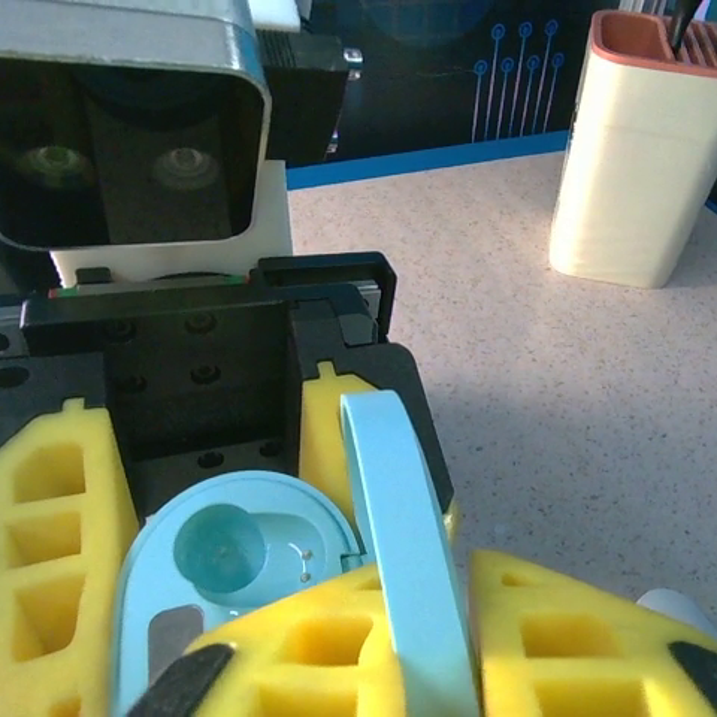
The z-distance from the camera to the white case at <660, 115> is 444 mm.
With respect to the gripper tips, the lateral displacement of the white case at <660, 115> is 167 mm right.
